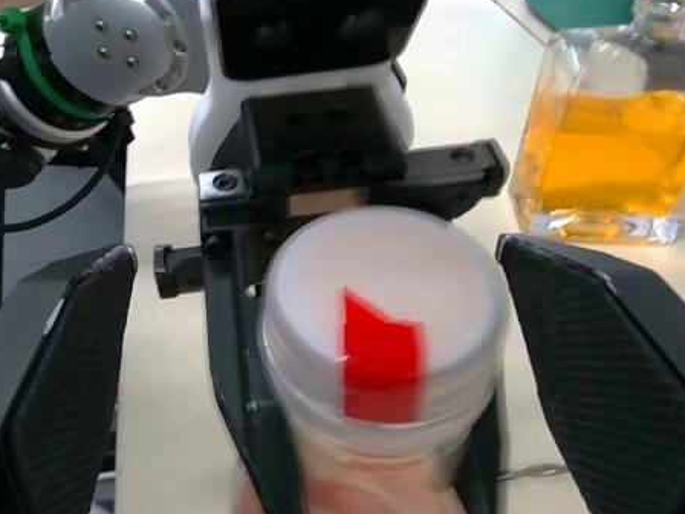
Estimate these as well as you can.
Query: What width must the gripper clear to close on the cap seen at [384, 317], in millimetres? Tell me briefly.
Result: The breadth of the cap seen at [384, 317] is about 35 mm.
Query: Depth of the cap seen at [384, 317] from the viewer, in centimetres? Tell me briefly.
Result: Relative to the camera, the cap seen at [384, 317] sits at a depth of 8.7 cm.
